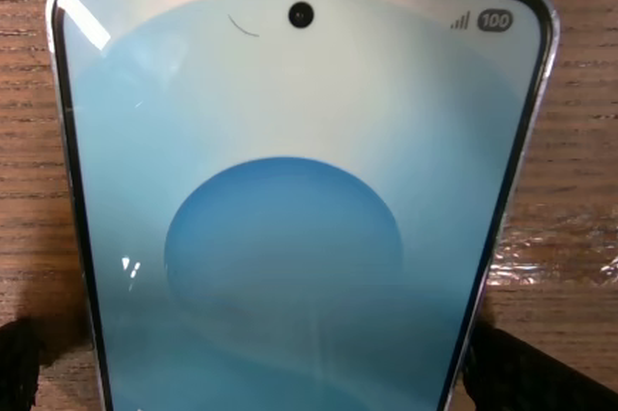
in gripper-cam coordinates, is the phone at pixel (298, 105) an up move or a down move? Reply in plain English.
To be aimed dead at the phone at pixel (298, 105), I should move in my camera view up.

